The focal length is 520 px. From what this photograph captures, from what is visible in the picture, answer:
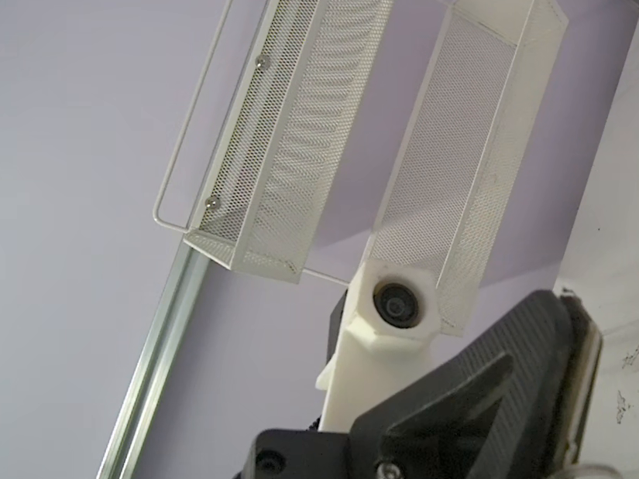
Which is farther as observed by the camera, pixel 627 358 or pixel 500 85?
pixel 500 85

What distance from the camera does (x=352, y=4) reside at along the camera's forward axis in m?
0.453

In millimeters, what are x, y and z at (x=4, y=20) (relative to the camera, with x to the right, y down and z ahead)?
(-259, -179, 570)

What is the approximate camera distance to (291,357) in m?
0.601

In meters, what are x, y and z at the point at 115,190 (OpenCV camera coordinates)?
(-0.181, -0.042, 0.585)

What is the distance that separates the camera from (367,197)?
0.599m

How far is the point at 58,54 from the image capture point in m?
0.575

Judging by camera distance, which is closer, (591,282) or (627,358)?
(627,358)

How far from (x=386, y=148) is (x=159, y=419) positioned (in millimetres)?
352

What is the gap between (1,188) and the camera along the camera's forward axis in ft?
1.900

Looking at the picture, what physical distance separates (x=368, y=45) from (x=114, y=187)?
0.914 ft

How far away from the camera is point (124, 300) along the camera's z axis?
0.591 metres

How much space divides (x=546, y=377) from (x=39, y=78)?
0.578 m

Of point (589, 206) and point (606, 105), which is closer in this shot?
point (589, 206)

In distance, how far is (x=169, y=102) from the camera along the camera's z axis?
1.908 ft

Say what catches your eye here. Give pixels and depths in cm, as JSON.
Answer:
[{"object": "key", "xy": [585, 372], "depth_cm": 9.5}]

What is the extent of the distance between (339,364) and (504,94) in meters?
0.345

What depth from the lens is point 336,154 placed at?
0.480 meters
